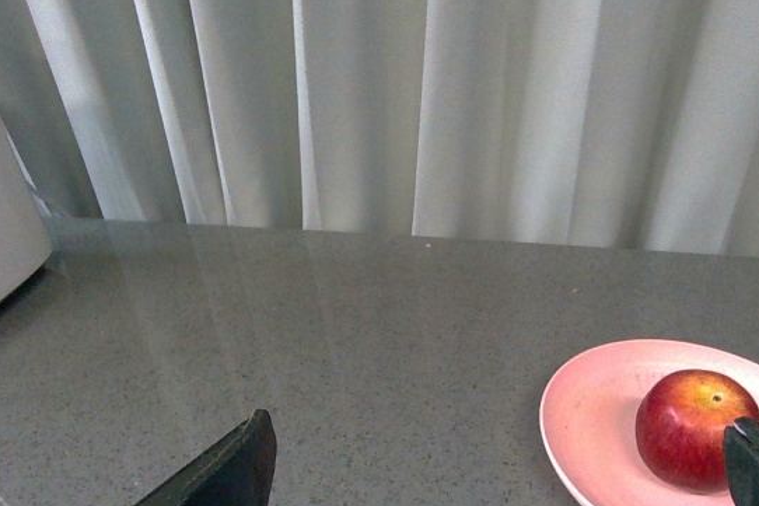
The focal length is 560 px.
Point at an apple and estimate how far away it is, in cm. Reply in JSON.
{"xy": [685, 414], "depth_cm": 35.5}
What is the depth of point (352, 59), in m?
0.635
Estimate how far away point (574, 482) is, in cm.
37.3
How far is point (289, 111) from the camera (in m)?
0.702
